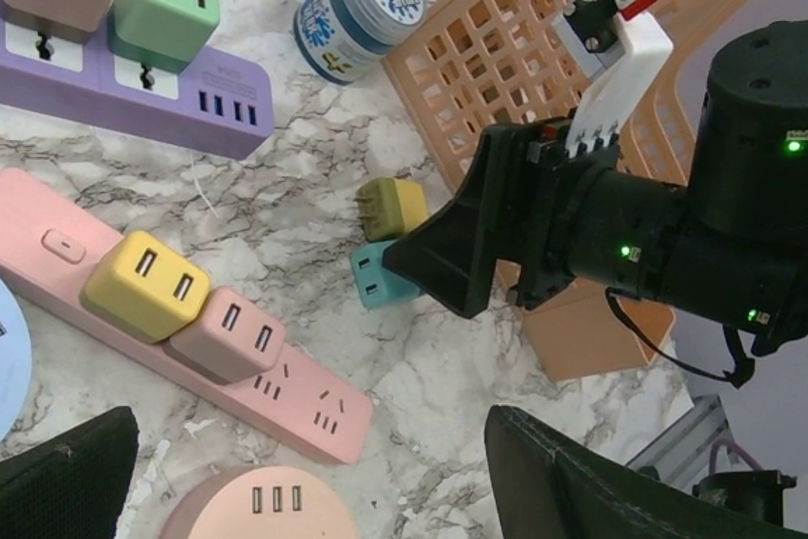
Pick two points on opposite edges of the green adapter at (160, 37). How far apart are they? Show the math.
True size ≈ 4.8 cm
Endpoints: (109, 37), (209, 37)
Apparent size = 209 − 109 = 100 px
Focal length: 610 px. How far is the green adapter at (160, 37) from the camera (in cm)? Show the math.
Distance = focal length × true size / apparent size = 610 × 4.8 / 100 = 29.3 cm
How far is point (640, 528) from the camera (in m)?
0.077
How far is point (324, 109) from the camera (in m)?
0.433
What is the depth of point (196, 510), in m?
0.288
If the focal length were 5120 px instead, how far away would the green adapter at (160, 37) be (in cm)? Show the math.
Distance = focal length × true size / apparent size = 5120 × 4.8 / 100 = 245.8 cm
